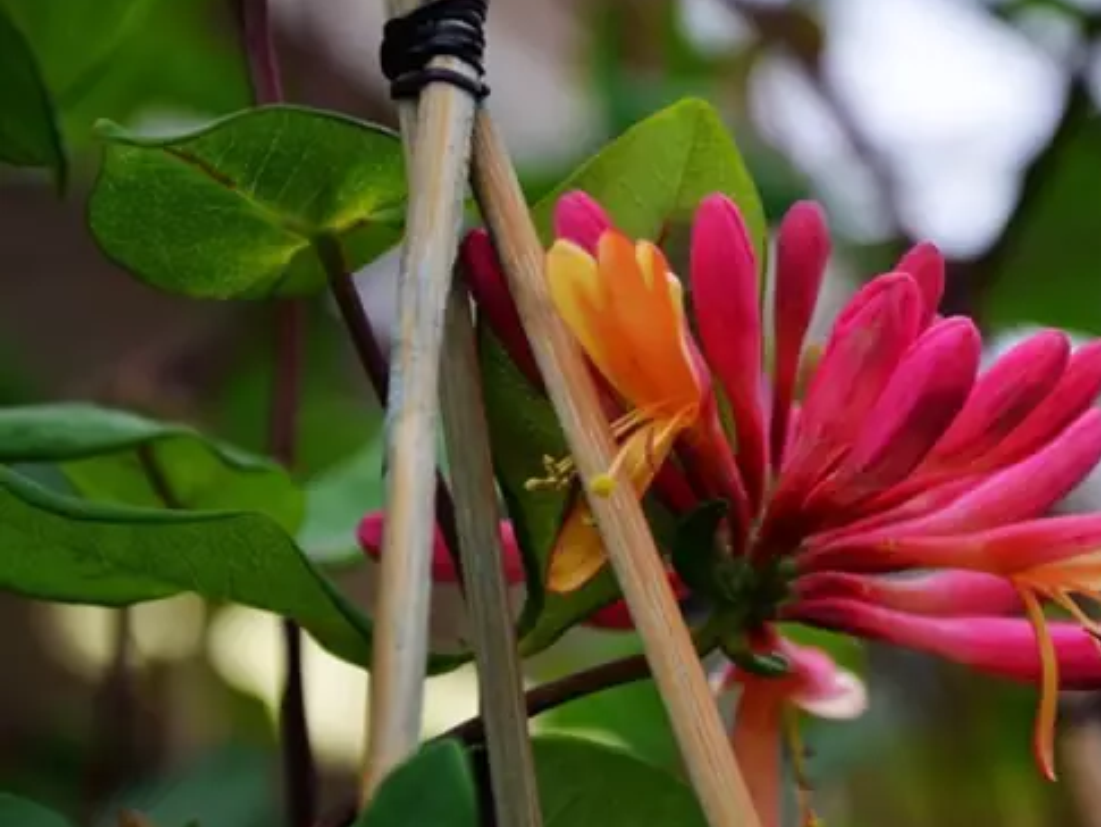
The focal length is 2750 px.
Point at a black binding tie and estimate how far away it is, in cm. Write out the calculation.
Location: (434, 42)
Edge pixels: (389, 80), (489, 5)
Size in pixels = sqrt((489 - 389)**2 + (80 - 5)**2) = 125 px
Actual size ~ 1.4 cm
Distance from the camera = focal length * actual size / size in pixels = 2750 * 1.4 / 125 = 30.8 cm
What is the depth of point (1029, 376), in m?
0.335
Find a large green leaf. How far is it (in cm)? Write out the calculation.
Location: (641, 210)
Edge pixels: (523, 646), (686, 101)
Size in pixels = sqrt((686 - 523)**2 + (646 - 101)**2) = 569 px
Actual size ~ 7.3 cm
Distance from the camera = focal length * actual size / size in pixels = 2750 * 7.3 / 569 = 35.3 cm
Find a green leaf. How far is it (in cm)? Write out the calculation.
Location: (248, 201)
Edge pixels: (91, 219), (405, 185)
Size in pixels = sqrt((405 - 91)**2 + (219 - 185)**2) = 316 px
Actual size ~ 4.0 cm
Distance from the camera = focal length * actual size / size in pixels = 2750 * 4.0 / 316 = 34.8 cm
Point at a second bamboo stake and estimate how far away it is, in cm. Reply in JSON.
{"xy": [629, 539], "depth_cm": 29.5}
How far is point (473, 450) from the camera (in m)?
0.301
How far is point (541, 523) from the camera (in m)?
0.338
